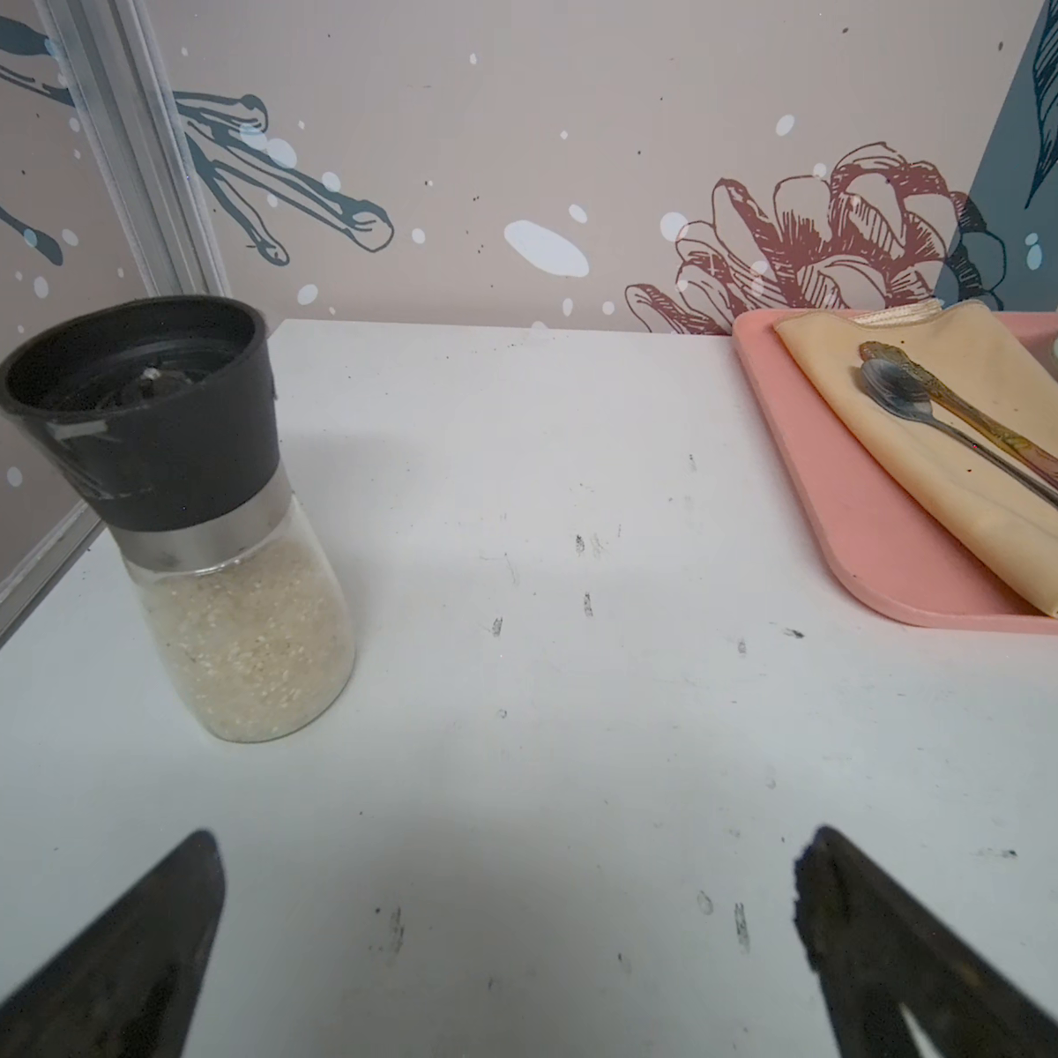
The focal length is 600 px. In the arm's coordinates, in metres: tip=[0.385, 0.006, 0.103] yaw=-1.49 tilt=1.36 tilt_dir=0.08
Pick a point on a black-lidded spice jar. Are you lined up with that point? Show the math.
Black-lidded spice jar: pixel (196, 513)
Spot straight below the gripper: (511, 1023)
Gap right in the image ≈ -0.081 m
Gap up in the image ≈ 0.079 m
Image right, in the arm's axes = (cos(yaw), sin(yaw)) = (cos(-1.49), sin(-1.49)) = (0.081, -0.997)
Image up, in the arm's axes = (-sin(yaw), cos(yaw)) = (0.997, 0.081)
Move = gap right × image right + gap up × image up = -0.081 × (0.081, -0.997) + 0.079 × (0.997, 0.081) = (0.072, 0.087) m
Target = tip + move = (0.385, 0.006) + (0.072, 0.087) = (0.457, 0.093) m
Length of the move = √(0.072² + 0.087²) = 0.113 m
Lined up (within 0.02 m)? 0.113 ≥ 0.02, so no
